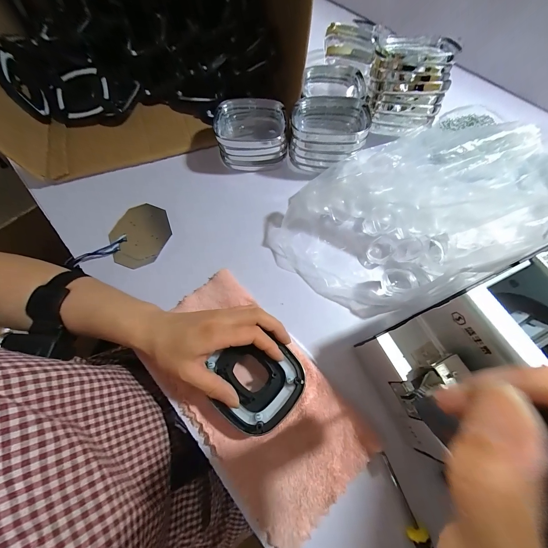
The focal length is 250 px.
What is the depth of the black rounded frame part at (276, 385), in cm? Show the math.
Edges: (215, 353), (282, 419)
Real size ≈ 10.8 cm
Apparent size = sqrt((282 - 215)^2 + (419 - 353)^2) = 94 px
Distance from the camera = focal length * real size / apparent size = 250 * 10.8 / 94 = 28.7 cm
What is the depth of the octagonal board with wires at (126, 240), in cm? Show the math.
Edges: (75, 268), (151, 204)
Real size ≈ 15.7 cm
Apparent size = sqrt((151 - 75)^2 + (268 - 204)^2) = 99 px
Distance from the camera = focal length * real size / apparent size = 250 * 15.7 / 99 = 39.6 cm
